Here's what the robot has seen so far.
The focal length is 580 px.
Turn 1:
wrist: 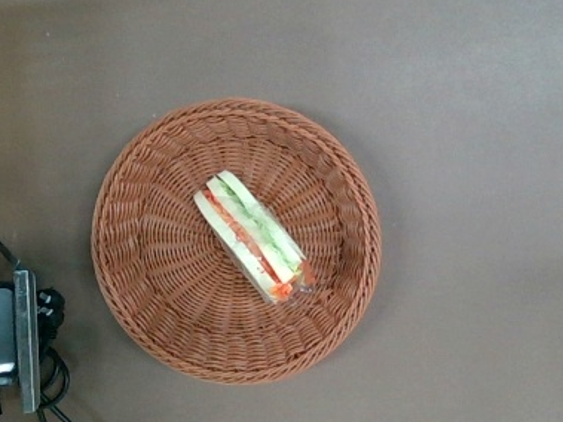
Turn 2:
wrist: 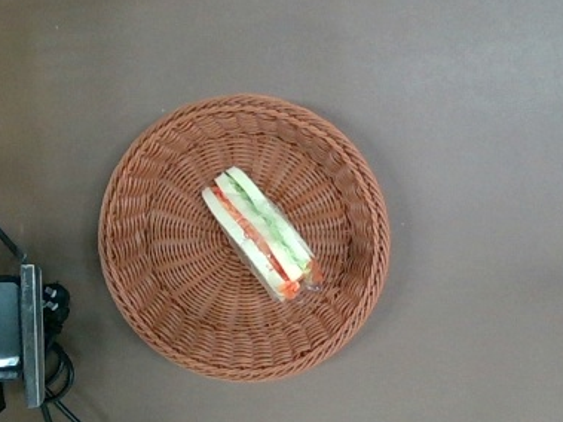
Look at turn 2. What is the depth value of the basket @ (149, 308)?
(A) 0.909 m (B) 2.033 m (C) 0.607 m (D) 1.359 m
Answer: C
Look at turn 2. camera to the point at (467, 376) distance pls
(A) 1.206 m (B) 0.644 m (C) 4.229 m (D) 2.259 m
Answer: B
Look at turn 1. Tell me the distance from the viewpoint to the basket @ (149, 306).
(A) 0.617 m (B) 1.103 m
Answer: A
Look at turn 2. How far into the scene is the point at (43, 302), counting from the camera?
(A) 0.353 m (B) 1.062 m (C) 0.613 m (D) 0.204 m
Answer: C
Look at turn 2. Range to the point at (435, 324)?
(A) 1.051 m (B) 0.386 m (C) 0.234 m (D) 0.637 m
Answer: D
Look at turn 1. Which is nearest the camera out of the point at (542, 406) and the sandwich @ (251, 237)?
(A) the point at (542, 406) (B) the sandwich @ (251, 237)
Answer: B
